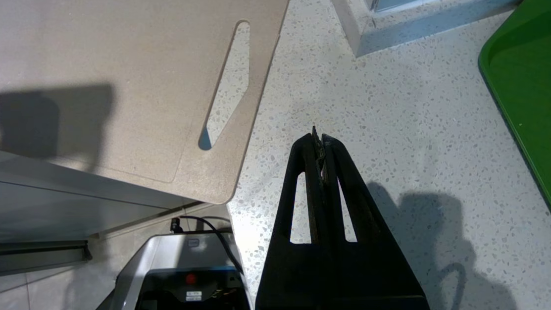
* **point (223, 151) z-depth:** 30.5 cm.
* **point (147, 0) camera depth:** 33.2 cm.
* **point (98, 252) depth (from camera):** 108.3 cm.
